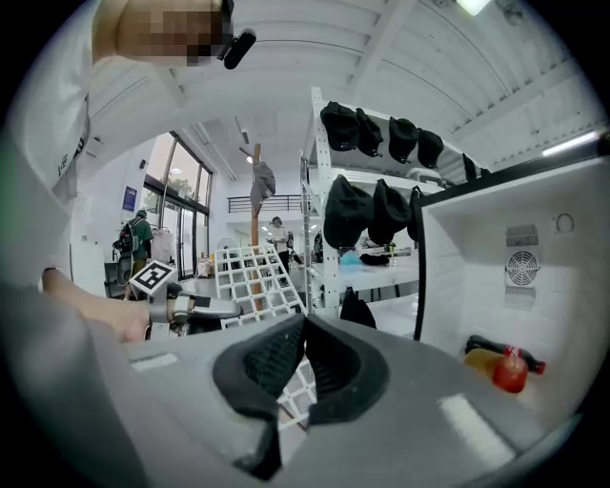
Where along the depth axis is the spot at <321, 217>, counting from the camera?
About 0.509 m
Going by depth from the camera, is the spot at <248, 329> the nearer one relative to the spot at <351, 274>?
Yes
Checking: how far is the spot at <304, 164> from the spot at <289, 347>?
About 1.230 m
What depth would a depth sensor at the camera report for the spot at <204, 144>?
About 3.789 m
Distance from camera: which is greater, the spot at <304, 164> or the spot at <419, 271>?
The spot at <304, 164>
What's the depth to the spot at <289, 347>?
About 0.084 m
